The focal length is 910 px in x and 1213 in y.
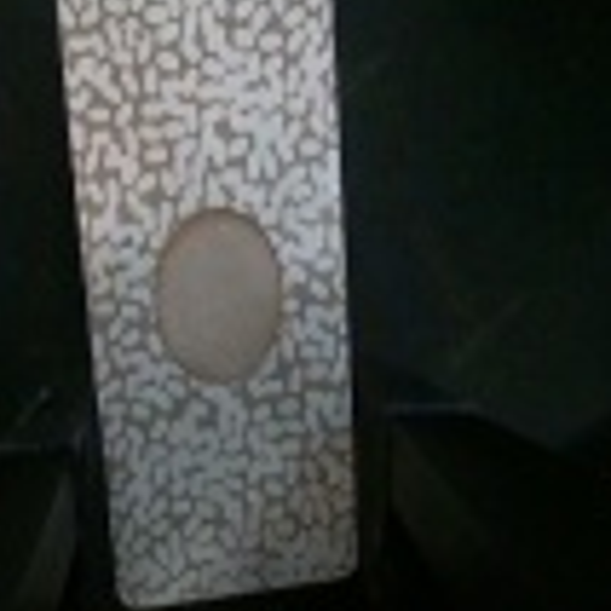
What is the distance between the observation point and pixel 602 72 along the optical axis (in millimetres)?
171

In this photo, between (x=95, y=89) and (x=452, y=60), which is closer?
(x=95, y=89)

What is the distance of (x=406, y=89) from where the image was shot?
165mm

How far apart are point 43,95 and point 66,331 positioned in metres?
0.031

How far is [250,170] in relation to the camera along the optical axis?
11.7 centimetres

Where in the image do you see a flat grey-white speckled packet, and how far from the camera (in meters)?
[210, 250], 0.118 meters

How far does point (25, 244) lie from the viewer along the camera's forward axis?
0.153 m

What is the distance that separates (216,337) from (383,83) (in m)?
0.061

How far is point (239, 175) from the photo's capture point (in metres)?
0.117

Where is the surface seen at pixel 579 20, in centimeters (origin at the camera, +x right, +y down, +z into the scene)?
(4.9, -3.9, 17.0)

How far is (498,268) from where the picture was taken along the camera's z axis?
0.550ft

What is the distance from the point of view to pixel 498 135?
16.8cm

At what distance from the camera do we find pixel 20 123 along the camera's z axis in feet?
0.502

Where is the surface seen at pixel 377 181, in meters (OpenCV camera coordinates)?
(0.012, -0.017, 0.164)

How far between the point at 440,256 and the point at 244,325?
0.057 meters

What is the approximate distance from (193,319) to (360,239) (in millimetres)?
52

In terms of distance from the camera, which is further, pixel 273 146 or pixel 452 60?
pixel 452 60

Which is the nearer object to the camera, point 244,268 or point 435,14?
point 244,268
